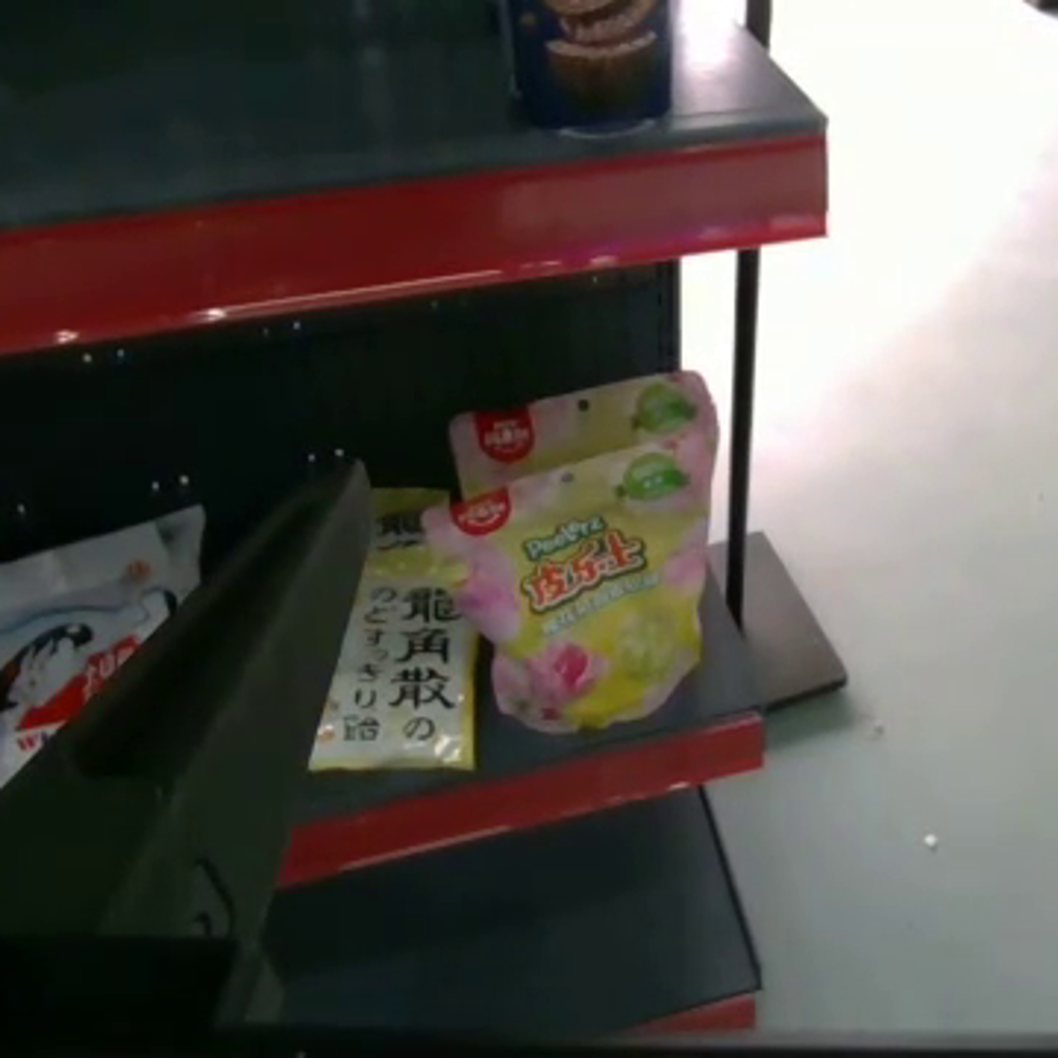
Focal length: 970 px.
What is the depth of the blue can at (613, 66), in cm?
36.6
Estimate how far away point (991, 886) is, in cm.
119.3
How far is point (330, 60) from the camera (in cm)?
44.0
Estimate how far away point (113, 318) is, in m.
0.339
